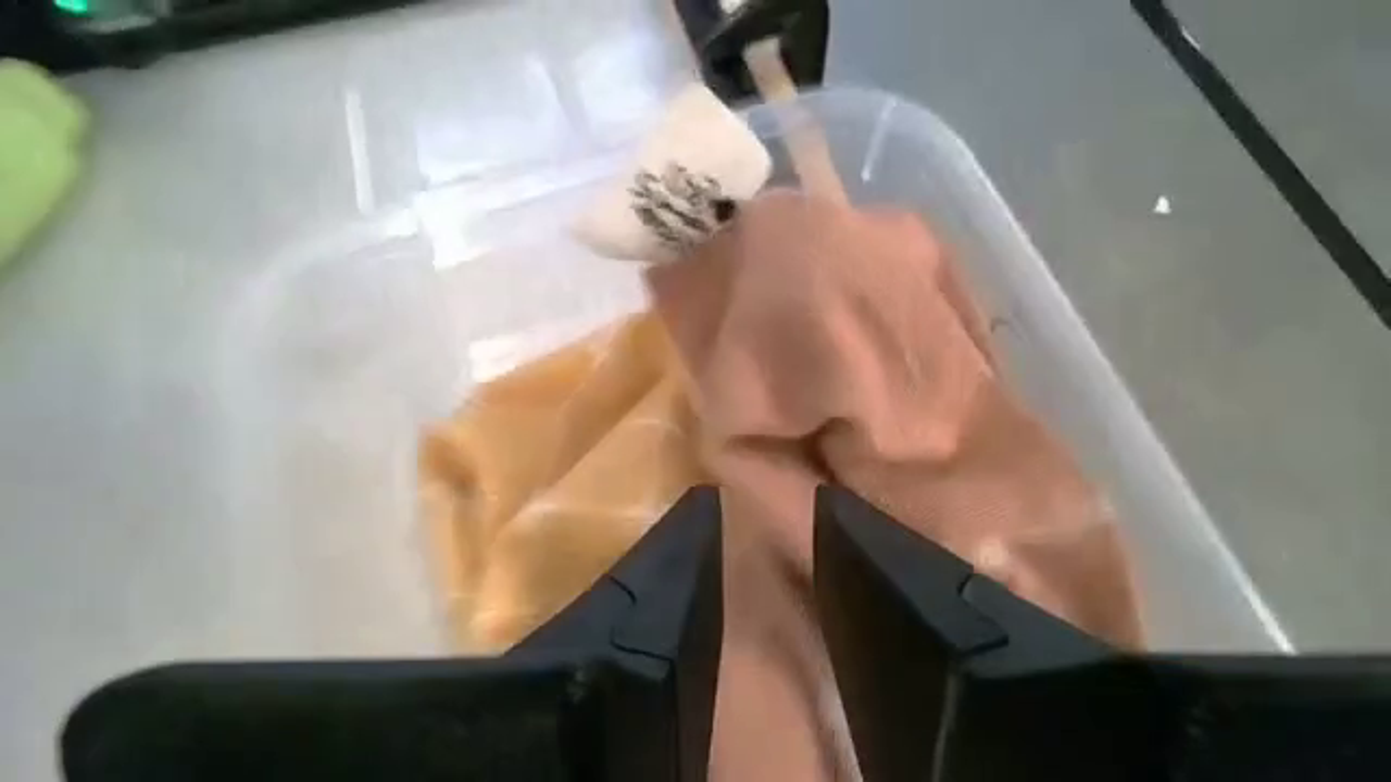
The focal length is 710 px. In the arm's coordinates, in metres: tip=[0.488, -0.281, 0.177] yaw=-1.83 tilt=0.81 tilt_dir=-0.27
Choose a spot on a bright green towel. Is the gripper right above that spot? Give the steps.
Bright green towel: at (40, 111)
Where the gripper would land: (735, 640)
Error right in the image: about -0.327 m
Error up in the image: about 0.236 m
Image right, in the arm's axes = (cos(yaw), sin(yaw)) = (cos(-1.83), sin(-1.83)) = (-0.256, -0.967)
Image up, in the arm's axes = (-sin(yaw), cos(yaw)) = (0.967, -0.256)
Move = error right * image right + error up * image up = -0.327 * (-0.256, -0.967) + 0.236 * (0.967, -0.256) = (0.312, 0.256) m
New position = tip + move = (0.488, -0.281) + (0.312, 0.256) = (0.800, -0.025) m
Length of the move = sqrt(0.312^2 + 0.256^2) = 0.404 m
Lined up (within 0.02 m)? 0.404 >= 0.02, so no
